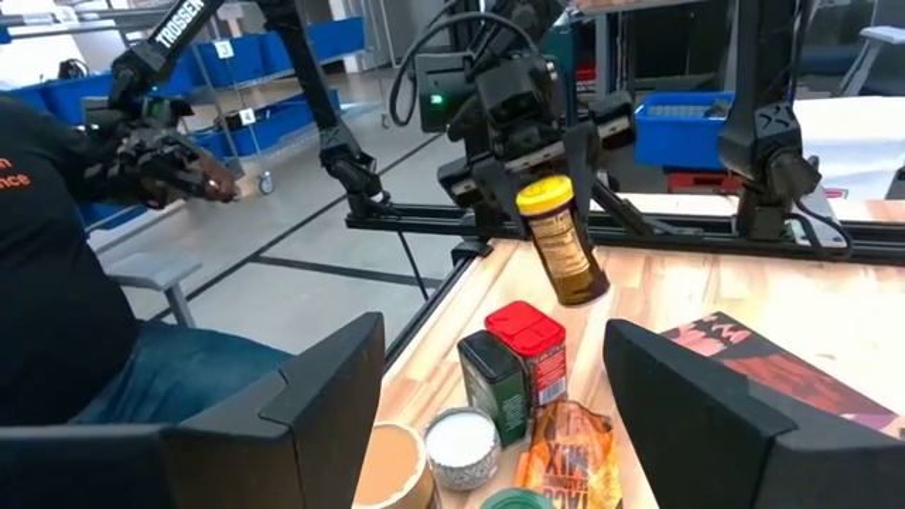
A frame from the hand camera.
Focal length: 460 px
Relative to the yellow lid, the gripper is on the left.
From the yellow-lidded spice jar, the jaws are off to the left as seen in the photo.
